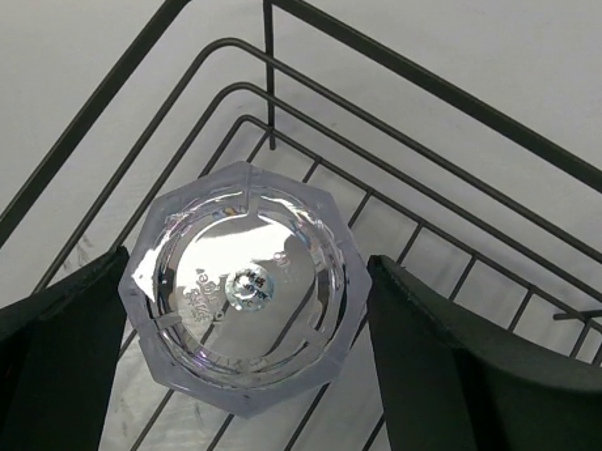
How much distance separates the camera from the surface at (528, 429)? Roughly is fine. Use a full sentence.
Along the camera's viewing axis, the surface at (528, 429) is 6 centimeters out.
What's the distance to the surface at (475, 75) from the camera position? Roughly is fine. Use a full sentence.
Measured from the camera, the surface at (475, 75) is 30 centimeters away.
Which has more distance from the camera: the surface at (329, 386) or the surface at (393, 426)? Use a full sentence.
Measured from the camera, the farther of the surface at (393, 426) and the surface at (329, 386) is the surface at (329, 386).
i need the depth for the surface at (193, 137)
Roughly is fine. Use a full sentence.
Measured from the camera, the surface at (193, 137) is 24 centimeters away.
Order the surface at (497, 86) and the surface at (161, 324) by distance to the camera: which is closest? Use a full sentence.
Checking the surface at (497, 86) against the surface at (161, 324), the one with less depth is the surface at (161, 324).
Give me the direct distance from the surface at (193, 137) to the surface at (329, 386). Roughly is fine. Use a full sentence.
Taking depth into account, the surface at (193, 137) and the surface at (329, 386) are 14 centimeters apart.
